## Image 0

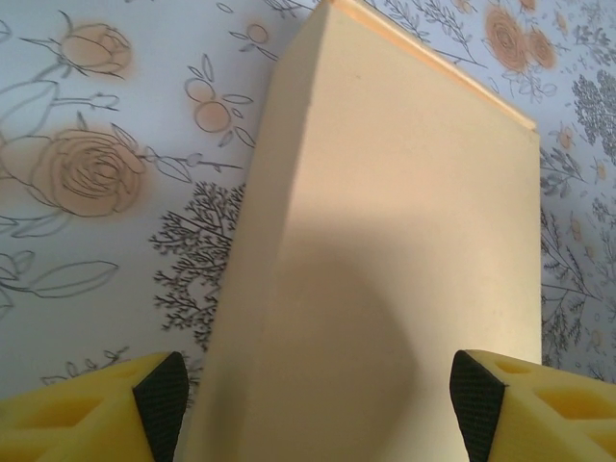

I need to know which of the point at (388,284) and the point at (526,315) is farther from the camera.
The point at (526,315)
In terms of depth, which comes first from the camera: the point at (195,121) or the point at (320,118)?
The point at (320,118)
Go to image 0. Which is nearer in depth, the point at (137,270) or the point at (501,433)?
The point at (501,433)
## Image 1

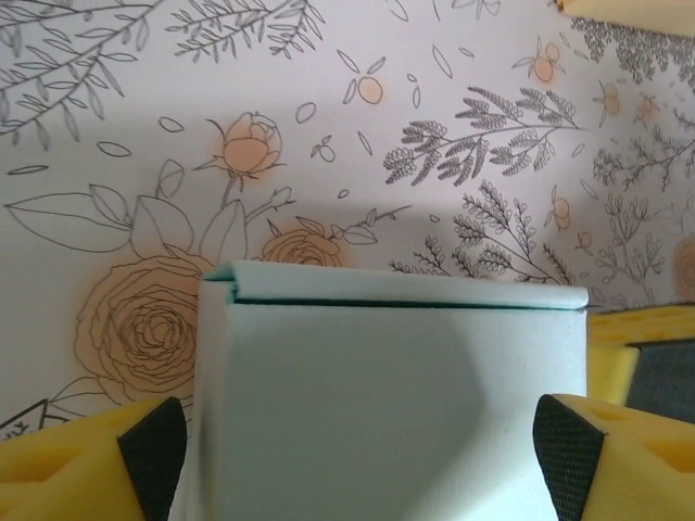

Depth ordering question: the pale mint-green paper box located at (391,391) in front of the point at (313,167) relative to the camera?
Yes
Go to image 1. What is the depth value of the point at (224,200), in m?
0.118 m
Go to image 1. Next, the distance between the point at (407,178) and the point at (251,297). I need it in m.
0.086 m
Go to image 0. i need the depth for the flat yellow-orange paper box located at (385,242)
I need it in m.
0.103 m
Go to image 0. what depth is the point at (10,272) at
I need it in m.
0.094 m
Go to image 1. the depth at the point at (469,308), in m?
0.103 m
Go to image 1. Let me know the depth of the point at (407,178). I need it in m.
0.146 m
